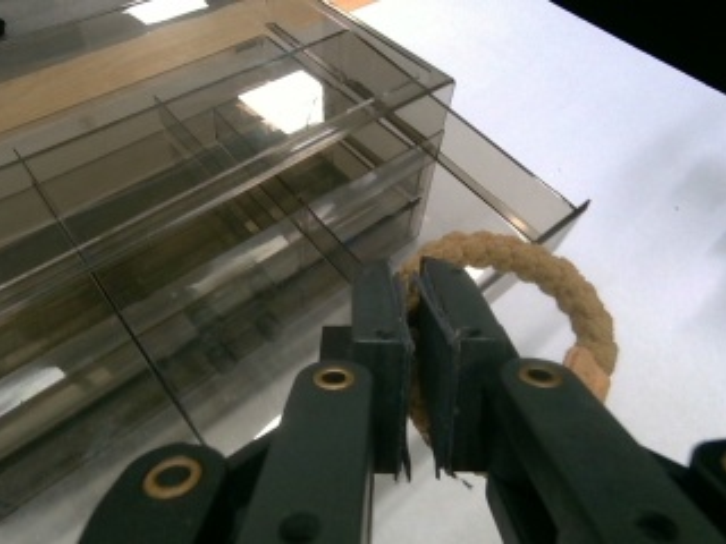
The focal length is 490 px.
Question: Depth to point <41, 479>, please. Roughly is fine.
Answer: 19 cm

Question: Along the camera's depth axis, how much farther is point <44, 472> than point <527, 368>? Roughly is fine.
Answer: 12 cm

Question: Which is nearer to the camera, would you say: point <563, 245> or point <116, 429>?
Answer: point <116, 429>

Question: What's the depth of point <443, 449> in this frame? Roughly is fine.
Answer: 8 cm

Question: Checking: how far is point <44, 472> from point <116, 429>? Roughly is fine.
Answer: 3 cm

